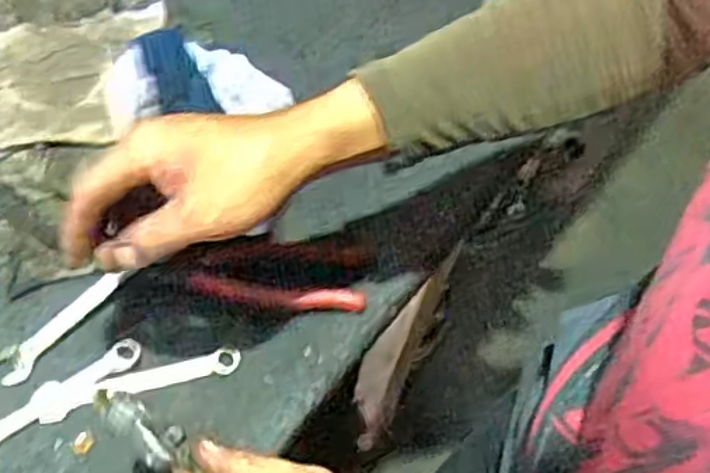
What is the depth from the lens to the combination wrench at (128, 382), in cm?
58.5
